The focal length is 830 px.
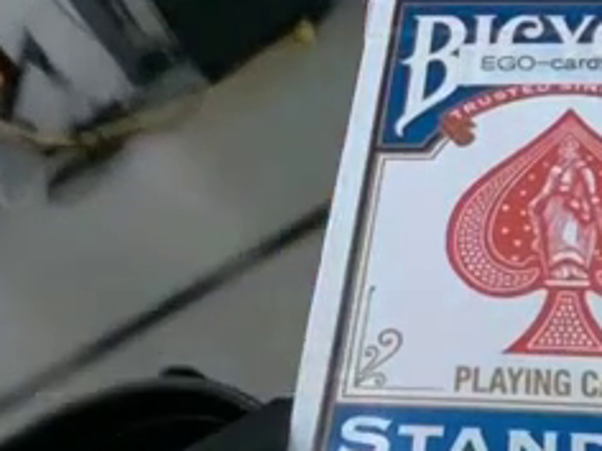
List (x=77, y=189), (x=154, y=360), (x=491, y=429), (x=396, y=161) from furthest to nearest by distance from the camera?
(x=77, y=189), (x=154, y=360), (x=396, y=161), (x=491, y=429)

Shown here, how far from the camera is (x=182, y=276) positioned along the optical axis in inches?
83.11

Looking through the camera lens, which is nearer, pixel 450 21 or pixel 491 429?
pixel 491 429

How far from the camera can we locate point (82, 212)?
257.0 centimetres

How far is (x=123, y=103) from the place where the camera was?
2929 millimetres

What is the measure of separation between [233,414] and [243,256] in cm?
184.3

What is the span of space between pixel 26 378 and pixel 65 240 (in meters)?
0.510

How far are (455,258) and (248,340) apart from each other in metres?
1.753

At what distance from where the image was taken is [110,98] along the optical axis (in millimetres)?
3000

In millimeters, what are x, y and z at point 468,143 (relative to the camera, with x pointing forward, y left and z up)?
(116, -24, 12)

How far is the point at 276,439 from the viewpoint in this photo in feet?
0.301

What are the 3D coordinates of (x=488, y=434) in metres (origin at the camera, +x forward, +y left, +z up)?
(0.090, -0.021, -0.024)

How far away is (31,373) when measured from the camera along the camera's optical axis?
83.34 inches

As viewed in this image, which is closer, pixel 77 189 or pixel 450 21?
pixel 450 21

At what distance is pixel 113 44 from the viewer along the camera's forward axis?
9.660ft

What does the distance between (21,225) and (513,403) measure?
8.942 ft

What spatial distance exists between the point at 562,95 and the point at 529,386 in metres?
0.048

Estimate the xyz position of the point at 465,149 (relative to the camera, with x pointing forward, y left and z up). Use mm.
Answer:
(116, -23, 11)

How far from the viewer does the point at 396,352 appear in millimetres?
99

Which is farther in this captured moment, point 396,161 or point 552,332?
point 396,161

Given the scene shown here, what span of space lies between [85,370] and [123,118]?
3.475 ft

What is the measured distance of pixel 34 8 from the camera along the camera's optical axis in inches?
147.87

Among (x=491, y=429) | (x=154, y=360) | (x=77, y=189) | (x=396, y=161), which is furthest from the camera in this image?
(x=77, y=189)
